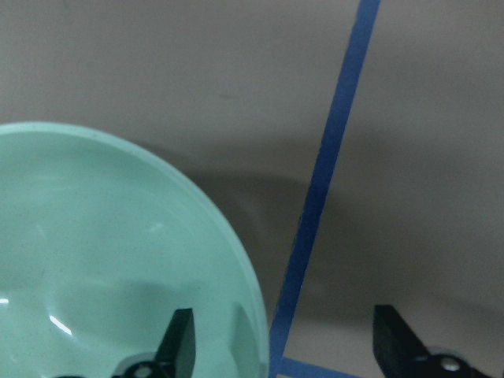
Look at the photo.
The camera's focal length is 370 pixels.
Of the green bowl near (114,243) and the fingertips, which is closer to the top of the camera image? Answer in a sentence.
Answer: The green bowl near (114,243) is closer to the top edge than the fingertips.
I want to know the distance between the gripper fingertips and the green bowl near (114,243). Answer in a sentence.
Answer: From the fingertips, the distance to the green bowl comes to 8.8 cm.
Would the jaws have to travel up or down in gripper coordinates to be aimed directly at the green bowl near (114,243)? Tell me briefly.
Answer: Go up.
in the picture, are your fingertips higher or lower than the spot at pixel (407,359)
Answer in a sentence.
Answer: The fingertips are higher in the picture.
